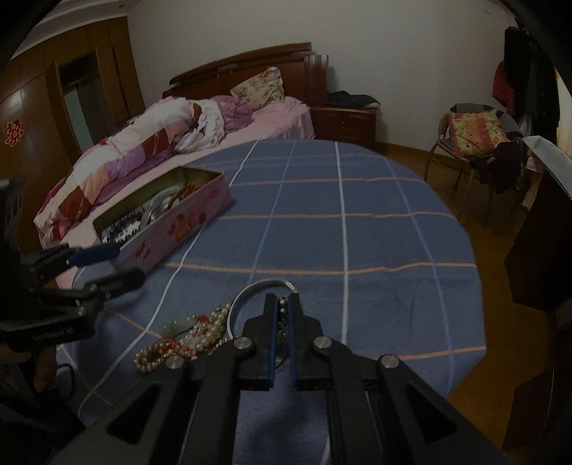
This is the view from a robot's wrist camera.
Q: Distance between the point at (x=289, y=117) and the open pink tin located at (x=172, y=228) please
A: 141.2 cm
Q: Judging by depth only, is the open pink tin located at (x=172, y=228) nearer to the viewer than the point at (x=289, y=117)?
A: Yep
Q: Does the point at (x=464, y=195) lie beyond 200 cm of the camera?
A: Nope
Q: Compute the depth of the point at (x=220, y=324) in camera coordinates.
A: 17.3 cm
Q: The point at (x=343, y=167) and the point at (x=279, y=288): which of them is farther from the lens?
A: The point at (x=343, y=167)
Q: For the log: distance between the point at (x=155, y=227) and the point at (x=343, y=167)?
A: 30.4 cm
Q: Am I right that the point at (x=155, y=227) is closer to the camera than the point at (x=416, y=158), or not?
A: Yep
